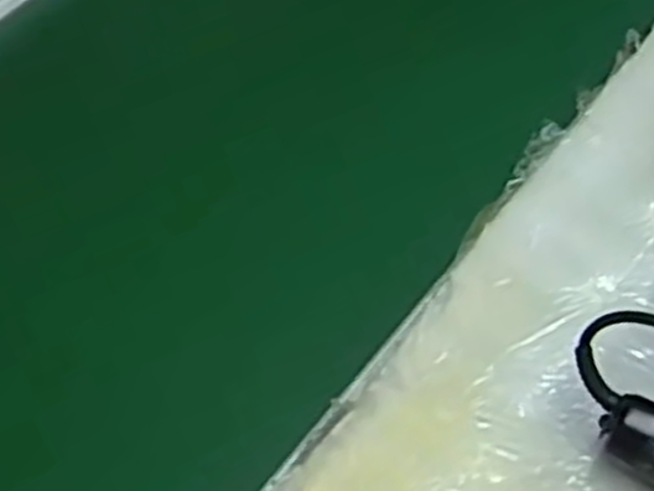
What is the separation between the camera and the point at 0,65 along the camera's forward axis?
76.4cm

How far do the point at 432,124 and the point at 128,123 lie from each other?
0.237m

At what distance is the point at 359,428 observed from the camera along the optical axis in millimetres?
546

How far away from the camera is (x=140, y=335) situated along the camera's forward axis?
798mm

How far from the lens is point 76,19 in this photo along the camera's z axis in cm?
76.9

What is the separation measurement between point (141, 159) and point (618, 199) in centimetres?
37.2

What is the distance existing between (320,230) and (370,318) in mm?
81

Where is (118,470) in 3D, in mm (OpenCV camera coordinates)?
(-167, 182, 793)

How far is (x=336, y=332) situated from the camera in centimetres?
78.8

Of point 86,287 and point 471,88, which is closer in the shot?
point 471,88

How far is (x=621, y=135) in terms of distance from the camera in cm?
65.6

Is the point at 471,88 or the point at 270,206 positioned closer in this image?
the point at 471,88

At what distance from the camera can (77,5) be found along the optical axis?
2.520ft

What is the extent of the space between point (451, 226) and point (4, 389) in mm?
369

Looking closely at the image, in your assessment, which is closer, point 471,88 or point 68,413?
point 471,88

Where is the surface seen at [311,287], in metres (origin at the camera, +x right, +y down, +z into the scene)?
(-0.012, 0.034, 0.787)

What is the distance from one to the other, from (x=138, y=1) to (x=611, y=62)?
0.357m

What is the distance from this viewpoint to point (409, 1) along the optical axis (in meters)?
0.710

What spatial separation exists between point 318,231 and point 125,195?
152 millimetres

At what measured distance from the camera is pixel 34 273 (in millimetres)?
781

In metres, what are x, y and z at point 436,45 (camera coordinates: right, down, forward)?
(0.081, -0.145, 0.713)
